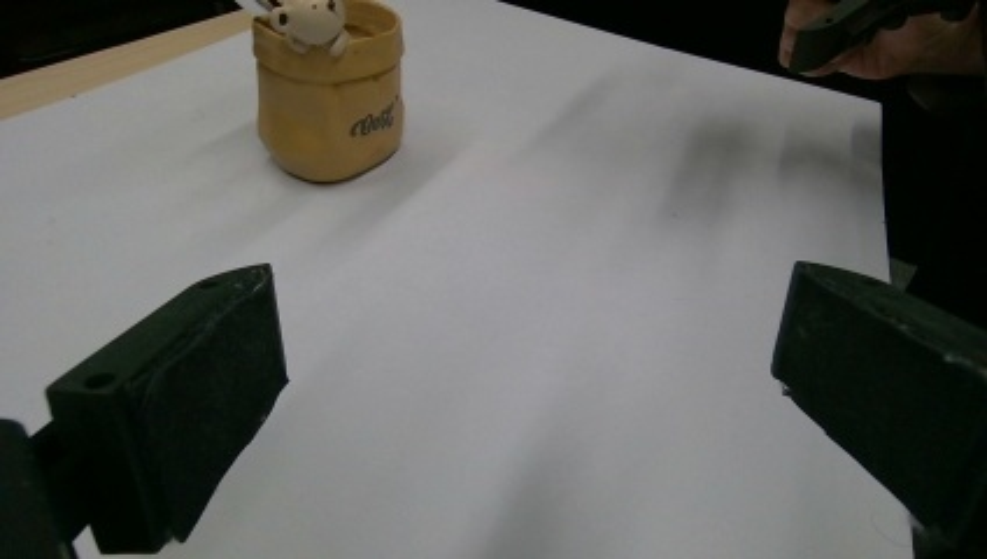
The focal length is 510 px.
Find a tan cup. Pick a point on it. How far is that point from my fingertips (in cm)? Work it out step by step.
Where the fingertips would meet: at (539, 308), depth ≈ 11.2 cm
Tan cup: at (331, 105), depth ≈ 25.5 cm
Forward = object depth - fingertip depth = 25.5 - 11.2 = 14.3 cm
Right of the fingertips ≈ -9.1 cm
Down from the fingertips ≈ -9.4 cm
Total distance = √(forward² + right² + down²) = √(14.3² + (-9.1)² + (-9.4)²) = 19.4 cm
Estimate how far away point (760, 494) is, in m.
0.183
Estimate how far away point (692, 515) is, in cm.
17.5
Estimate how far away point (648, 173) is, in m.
0.336
